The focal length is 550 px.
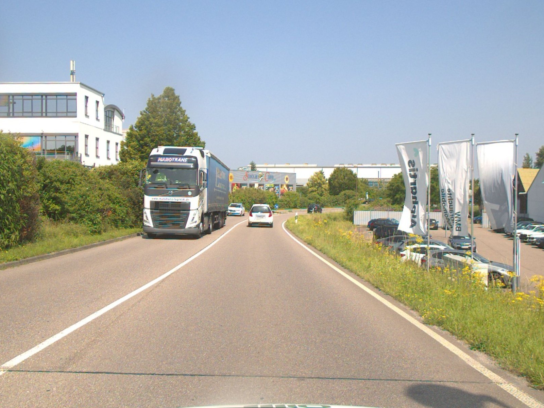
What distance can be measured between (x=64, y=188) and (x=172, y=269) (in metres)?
10.7

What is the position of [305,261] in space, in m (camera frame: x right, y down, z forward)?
(0.93, 1.51, 15.19)

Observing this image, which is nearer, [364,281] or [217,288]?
[217,288]

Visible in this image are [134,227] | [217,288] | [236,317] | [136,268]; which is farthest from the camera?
[134,227]

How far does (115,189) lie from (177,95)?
21811 mm

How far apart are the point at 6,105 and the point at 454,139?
53.0 m

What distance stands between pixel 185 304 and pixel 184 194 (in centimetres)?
1570

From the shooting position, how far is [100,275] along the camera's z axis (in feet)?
38.9

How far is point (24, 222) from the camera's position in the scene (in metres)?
16.0

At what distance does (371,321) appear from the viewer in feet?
24.0

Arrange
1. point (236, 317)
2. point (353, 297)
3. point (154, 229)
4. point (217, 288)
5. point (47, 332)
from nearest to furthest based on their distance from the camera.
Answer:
point (47, 332) → point (236, 317) → point (353, 297) → point (217, 288) → point (154, 229)

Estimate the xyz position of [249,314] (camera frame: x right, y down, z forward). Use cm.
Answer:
(-32, 147, 768)

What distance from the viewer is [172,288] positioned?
32.6 ft

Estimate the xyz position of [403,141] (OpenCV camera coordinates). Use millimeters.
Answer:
(5310, -2423, 22342)

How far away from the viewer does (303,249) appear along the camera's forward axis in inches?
755

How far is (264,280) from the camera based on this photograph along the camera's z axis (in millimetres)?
11339

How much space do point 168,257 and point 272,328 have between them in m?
9.53

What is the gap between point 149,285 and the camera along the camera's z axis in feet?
34.1

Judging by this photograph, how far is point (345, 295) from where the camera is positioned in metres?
9.39

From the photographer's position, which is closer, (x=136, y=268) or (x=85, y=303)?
(x=85, y=303)

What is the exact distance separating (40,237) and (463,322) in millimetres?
14074

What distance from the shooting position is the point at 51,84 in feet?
194

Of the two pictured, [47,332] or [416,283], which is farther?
[416,283]
